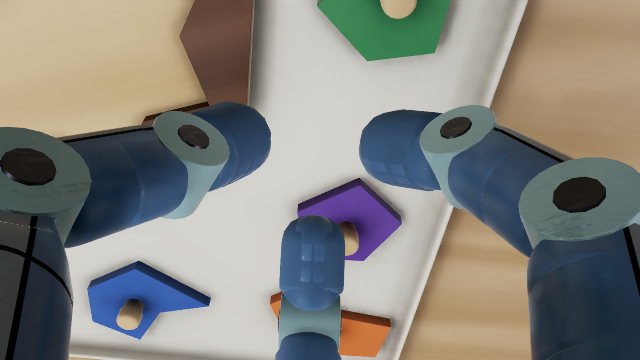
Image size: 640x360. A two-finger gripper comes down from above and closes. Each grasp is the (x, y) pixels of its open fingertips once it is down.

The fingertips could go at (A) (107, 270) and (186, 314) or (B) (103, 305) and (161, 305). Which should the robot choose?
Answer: B

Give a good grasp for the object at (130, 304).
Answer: [[106, 298], [160, 315]]

